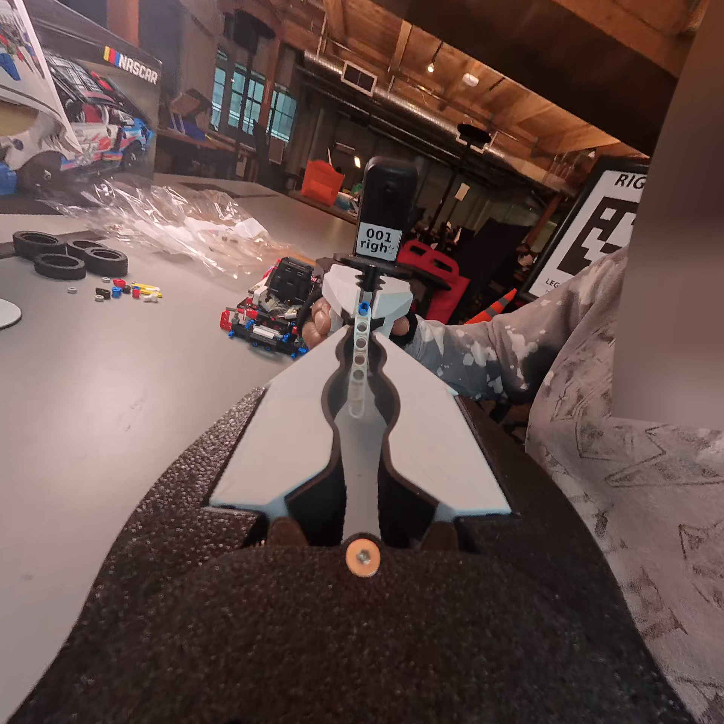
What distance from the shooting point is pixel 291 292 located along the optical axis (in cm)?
43.1

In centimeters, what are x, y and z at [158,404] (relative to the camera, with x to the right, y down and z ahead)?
(-17.2, 3.6, 25.6)

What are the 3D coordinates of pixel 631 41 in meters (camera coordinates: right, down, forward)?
(2.555, -3.037, 2.877)

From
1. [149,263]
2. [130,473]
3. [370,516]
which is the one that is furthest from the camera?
[149,263]

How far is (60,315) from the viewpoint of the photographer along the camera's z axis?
301 mm

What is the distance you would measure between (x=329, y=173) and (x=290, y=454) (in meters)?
3.01

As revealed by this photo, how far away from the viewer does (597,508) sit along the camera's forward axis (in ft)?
0.76

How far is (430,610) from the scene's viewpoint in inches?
1.80

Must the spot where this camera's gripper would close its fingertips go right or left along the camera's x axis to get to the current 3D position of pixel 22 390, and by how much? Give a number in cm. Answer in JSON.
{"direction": "left", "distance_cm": 24.8}

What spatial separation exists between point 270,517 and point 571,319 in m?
0.41

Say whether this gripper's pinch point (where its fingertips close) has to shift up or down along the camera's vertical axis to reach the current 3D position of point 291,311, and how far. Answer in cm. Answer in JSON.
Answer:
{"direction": "up", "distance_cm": 5.6}

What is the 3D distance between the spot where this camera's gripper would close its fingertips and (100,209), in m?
0.60

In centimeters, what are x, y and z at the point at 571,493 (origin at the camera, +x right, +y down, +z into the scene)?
(17.4, 11.0, 25.3)

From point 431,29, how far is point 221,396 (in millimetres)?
4580

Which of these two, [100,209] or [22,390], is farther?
[100,209]

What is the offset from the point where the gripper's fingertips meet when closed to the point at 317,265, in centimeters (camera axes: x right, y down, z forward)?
(-3.4, -5.9, 7.7)

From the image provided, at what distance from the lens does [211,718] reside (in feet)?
0.12

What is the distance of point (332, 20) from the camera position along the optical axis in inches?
182.22

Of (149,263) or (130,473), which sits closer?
(130,473)

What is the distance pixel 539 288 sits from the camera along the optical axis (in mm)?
704

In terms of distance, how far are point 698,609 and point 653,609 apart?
0.02 metres

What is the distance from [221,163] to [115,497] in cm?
464.6

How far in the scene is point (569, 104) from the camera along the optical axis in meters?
3.41

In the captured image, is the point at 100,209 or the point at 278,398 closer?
the point at 278,398

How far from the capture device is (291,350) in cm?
39.2

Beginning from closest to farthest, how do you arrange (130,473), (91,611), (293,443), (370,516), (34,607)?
(91,611) → (293,443) → (34,607) → (130,473) → (370,516)

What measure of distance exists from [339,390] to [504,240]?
1392mm
